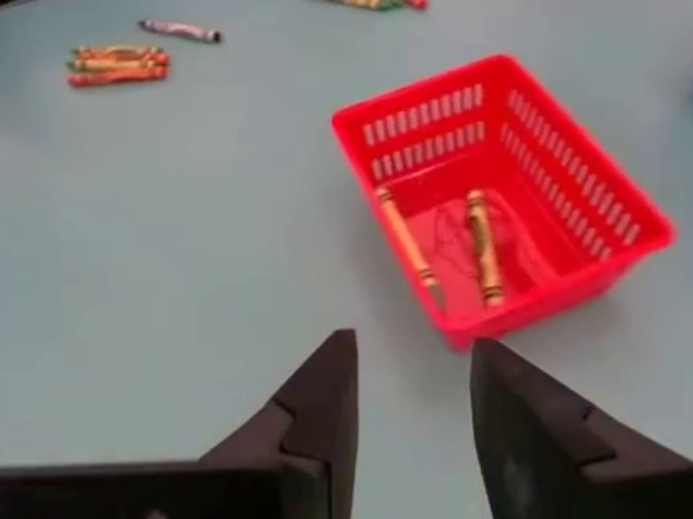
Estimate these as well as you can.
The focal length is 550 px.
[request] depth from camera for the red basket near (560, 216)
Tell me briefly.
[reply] The depth is 30.2 cm.
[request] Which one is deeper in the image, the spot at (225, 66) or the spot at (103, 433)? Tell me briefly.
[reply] The spot at (225, 66) is deeper.
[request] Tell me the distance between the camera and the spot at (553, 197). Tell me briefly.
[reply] Around 30.6 cm.
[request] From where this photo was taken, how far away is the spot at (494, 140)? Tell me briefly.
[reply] The spot at (494, 140) sits about 34.5 cm away.
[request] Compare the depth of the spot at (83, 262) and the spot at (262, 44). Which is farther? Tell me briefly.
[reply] The farther one is the spot at (262, 44).
